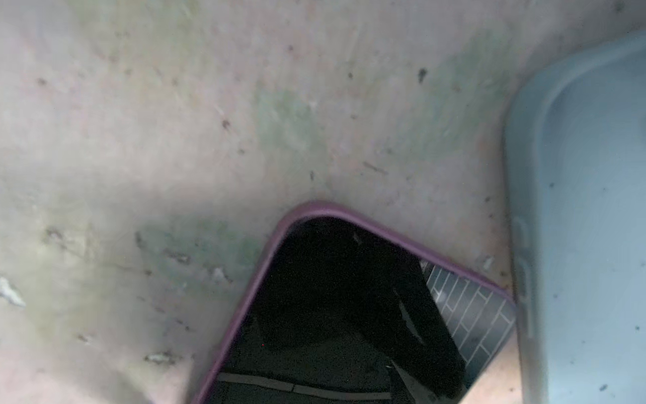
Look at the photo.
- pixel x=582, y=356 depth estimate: 11.8 cm
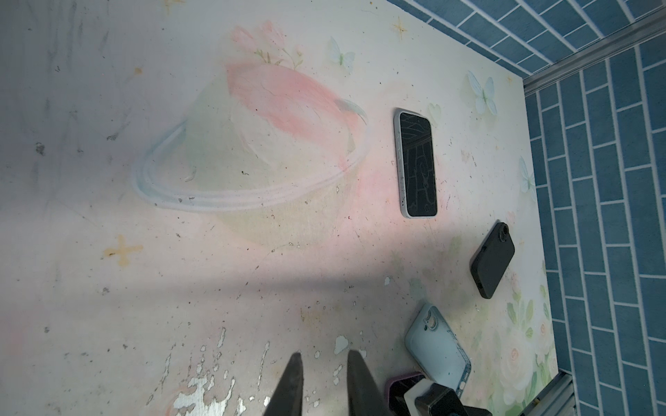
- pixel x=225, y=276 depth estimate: 22.1 cm
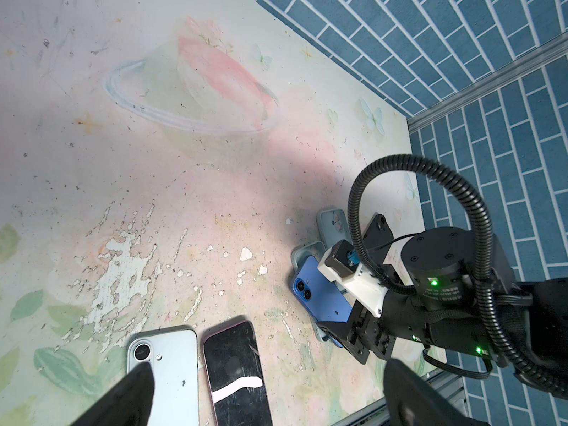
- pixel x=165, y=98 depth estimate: 31.9 cm
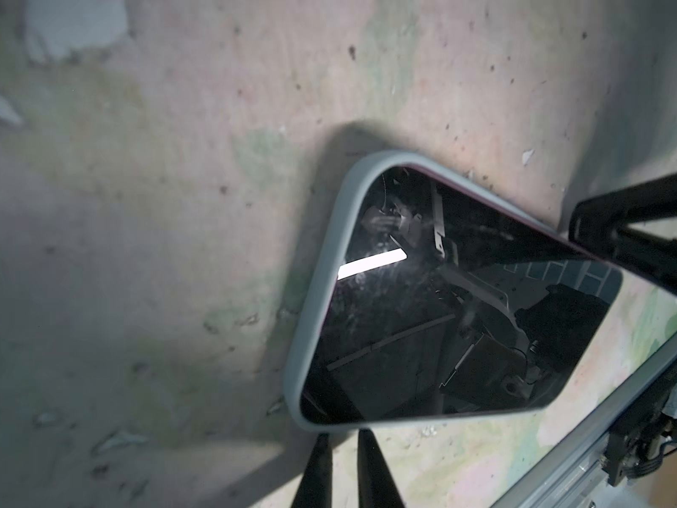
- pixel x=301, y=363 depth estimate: 7.6 cm
